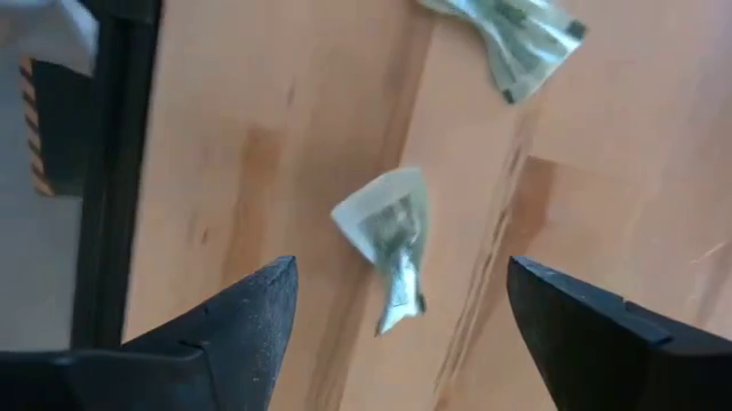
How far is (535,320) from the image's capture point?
0.298 feet

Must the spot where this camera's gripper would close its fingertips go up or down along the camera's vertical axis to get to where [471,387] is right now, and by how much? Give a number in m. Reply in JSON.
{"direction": "down", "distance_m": 0.055}

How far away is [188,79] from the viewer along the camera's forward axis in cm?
13.1

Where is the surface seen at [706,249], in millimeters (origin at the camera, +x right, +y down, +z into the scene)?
(123, 16, 136)

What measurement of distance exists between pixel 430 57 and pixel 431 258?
0.072 metres

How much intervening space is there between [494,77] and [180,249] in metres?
0.134

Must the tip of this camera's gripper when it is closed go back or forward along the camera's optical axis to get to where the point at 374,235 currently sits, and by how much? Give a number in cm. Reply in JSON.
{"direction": "forward", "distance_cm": 3.1}

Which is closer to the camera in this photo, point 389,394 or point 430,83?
point 430,83

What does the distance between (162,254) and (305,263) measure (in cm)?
5.8

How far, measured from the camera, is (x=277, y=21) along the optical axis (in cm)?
12.6

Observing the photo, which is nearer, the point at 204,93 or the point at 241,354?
the point at 241,354

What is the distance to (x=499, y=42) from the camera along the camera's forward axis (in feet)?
0.410

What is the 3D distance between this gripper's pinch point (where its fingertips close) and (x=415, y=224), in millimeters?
32

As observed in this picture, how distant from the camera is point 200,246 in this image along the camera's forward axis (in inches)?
5.69

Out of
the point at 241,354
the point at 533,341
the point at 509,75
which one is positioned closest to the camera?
the point at 241,354

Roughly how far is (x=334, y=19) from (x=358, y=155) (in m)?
0.047

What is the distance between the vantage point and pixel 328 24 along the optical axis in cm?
12.6

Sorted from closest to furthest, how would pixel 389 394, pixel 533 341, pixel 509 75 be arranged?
pixel 533 341 → pixel 509 75 → pixel 389 394

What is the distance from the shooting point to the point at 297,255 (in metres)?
0.142

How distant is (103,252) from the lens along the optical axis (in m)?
0.150

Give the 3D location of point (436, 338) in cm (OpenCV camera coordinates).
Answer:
(2.5, 5.2, 14.6)

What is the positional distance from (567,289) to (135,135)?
15.0 cm

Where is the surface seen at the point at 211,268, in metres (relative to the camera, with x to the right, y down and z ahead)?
(-0.064, 0.025, 0.146)

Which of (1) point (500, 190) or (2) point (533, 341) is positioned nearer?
(2) point (533, 341)

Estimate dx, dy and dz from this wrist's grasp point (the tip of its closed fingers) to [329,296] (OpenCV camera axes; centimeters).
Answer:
(-2.7, 1.6, 3.5)

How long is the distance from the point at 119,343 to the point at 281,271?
0.372 feet

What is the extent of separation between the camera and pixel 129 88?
133 mm
